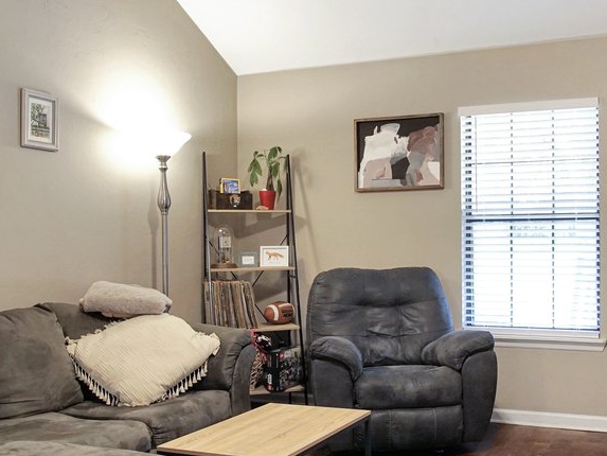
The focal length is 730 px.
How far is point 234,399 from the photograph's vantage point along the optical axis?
350 cm

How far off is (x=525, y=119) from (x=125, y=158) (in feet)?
7.84

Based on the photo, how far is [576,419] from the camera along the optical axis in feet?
13.5

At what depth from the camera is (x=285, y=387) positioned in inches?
172

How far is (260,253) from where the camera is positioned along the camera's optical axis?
188 inches

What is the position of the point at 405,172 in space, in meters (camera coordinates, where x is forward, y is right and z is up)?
(4.68, 0.67, 0.36)

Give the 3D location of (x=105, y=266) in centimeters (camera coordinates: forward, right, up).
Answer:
(408, -105, -21)

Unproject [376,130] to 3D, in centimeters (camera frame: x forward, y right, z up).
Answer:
(479, 49, 64)

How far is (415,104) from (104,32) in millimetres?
1902

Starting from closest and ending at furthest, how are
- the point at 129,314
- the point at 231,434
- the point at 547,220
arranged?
the point at 231,434
the point at 129,314
the point at 547,220

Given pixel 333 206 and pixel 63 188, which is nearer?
pixel 63 188

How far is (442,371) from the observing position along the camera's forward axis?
370 cm

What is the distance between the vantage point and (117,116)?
4209 millimetres

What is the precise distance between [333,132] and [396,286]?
123 centimetres

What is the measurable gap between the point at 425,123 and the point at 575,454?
221 centimetres

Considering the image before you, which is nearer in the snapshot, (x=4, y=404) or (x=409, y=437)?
(x=4, y=404)

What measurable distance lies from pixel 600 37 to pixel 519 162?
0.87m

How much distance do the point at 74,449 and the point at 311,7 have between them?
305 centimetres

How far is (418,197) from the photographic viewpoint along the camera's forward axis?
15.3 ft

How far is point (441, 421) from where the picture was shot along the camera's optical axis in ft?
11.9

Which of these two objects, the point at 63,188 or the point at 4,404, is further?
the point at 63,188

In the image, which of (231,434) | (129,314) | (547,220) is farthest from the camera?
(547,220)

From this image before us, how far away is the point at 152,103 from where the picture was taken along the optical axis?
14.6 ft
